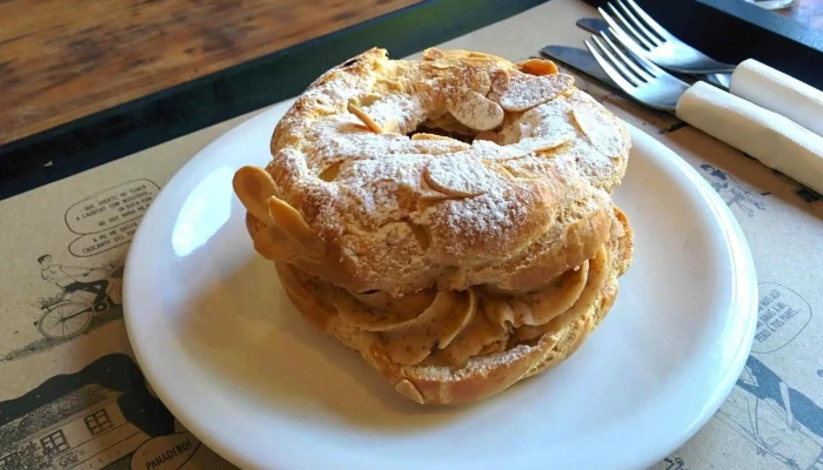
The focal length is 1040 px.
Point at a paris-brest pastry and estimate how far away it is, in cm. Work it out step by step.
Position in the image: (446, 217)
Edge pixels: (241, 168), (629, 260)
Span in the image = √((629 - 241)² + (260 - 168)²) = 399 px
Physical span ≈ 11.2 cm
Distance from the camera = focal length × physical span / span in the image = 1040 × 11.2 / 399 = 29.2 cm
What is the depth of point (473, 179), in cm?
28.3
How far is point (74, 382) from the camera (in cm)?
31.9
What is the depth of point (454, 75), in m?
0.346
